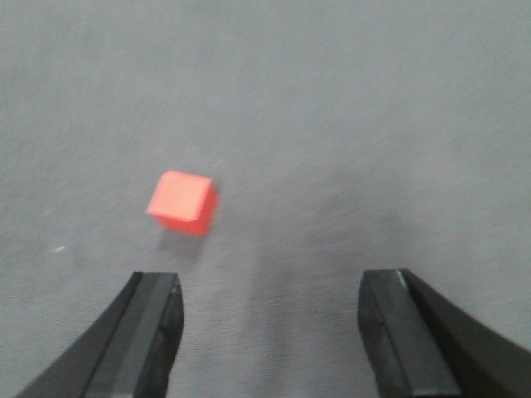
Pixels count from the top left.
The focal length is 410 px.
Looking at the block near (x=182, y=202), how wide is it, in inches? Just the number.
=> 2.0
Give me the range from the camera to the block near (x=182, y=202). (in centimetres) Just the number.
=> 30.5
